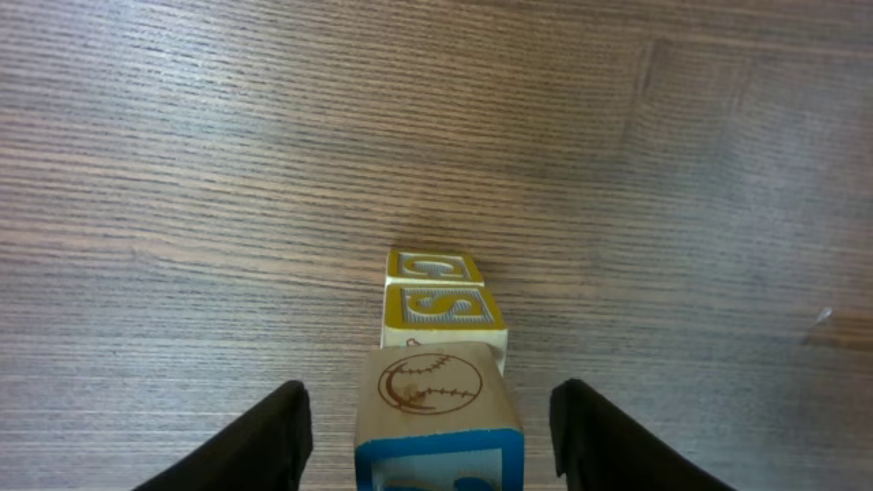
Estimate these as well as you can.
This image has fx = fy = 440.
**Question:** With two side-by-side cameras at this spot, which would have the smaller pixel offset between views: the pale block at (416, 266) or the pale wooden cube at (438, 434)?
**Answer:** the pale block

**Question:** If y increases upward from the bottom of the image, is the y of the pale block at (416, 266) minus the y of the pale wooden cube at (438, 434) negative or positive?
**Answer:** positive

